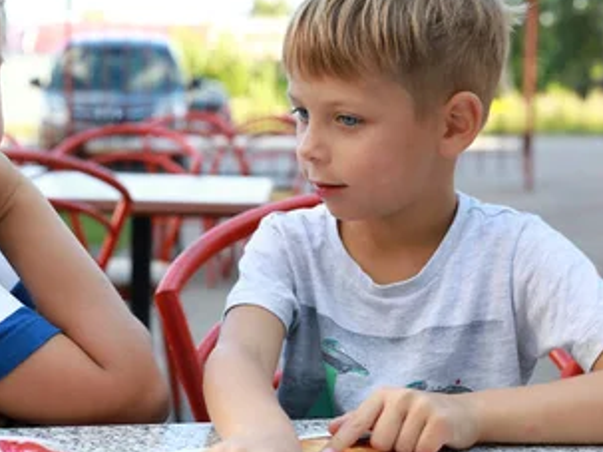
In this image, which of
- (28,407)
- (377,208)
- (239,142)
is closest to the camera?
(28,407)

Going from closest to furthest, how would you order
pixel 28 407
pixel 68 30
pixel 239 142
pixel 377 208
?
1. pixel 28 407
2. pixel 377 208
3. pixel 239 142
4. pixel 68 30

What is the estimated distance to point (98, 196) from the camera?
9.81 ft

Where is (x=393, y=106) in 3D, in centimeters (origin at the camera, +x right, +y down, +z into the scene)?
(11, -14, 132)

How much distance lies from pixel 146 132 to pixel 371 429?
12.8ft

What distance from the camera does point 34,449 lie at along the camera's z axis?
0.85m

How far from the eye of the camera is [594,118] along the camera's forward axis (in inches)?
897

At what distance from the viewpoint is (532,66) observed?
10.3 metres

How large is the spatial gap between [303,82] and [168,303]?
12.6 inches

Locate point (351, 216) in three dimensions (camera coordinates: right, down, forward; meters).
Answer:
(0.06, -0.01, 1.32)

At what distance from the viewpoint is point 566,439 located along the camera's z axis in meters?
0.98

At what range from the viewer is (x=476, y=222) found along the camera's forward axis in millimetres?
1394

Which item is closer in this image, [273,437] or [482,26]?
[273,437]

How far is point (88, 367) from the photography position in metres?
1.07

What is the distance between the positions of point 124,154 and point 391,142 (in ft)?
11.0

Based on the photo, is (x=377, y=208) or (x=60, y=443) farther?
(x=377, y=208)

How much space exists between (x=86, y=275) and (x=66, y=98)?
6389 millimetres

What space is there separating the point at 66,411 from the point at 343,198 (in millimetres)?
437

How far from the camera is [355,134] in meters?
1.31

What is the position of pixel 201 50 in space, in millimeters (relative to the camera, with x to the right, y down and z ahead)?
(-1445, -2542, 15752)

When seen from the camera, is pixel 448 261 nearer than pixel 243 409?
No

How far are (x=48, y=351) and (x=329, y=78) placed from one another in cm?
49

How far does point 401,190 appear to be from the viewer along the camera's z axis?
4.35 feet
